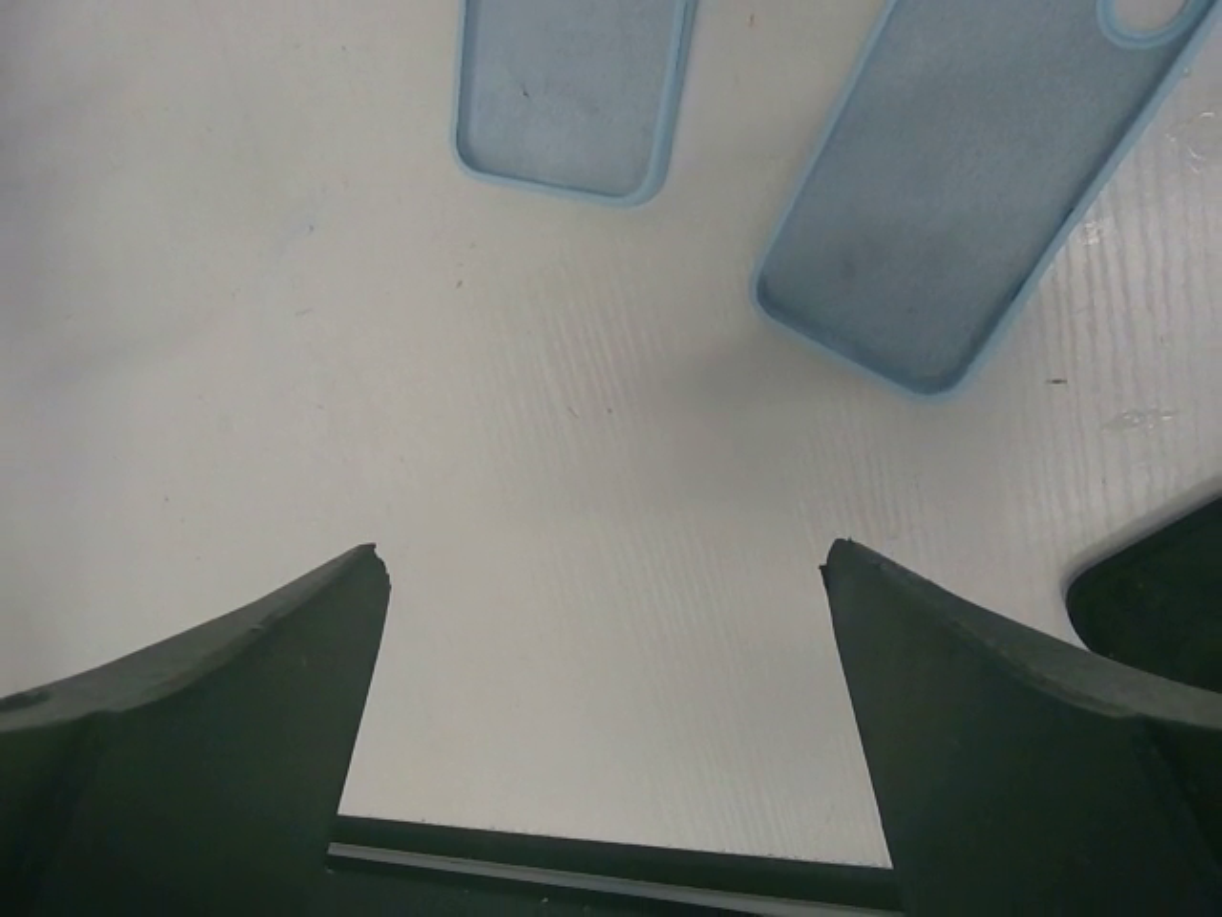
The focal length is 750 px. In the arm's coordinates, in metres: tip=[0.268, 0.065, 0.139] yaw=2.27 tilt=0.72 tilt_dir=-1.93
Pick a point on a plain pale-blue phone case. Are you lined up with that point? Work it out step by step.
Plain pale-blue phone case: pixel (974, 172)
Where the gripper would land if lowered vertically: (756, 428)
Offset right in the picture ≈ 0.062 m
Offset up in the picture ≈ 0.082 m
Picture right, in the arm's axes = (cos(yaw), sin(yaw)) = (cos(2.27), sin(2.27)) = (-0.644, 0.765)
Picture up, in the arm's axes = (-sin(yaw), cos(yaw)) = (-0.765, -0.644)
Move = offset right × picture right + offset up × picture up = 0.062 × (-0.644, 0.765) + 0.082 × (-0.765, -0.644) = (-0.103, -0.005) m
New position = tip + move = (0.268, 0.065) + (-0.103, -0.005) = (0.165, 0.060) m
Length of the move = √((-0.103)² + (-0.005)²) = 0.103 m
Lined up (within 0.02 m)? 0.103 ≥ 0.02, so no
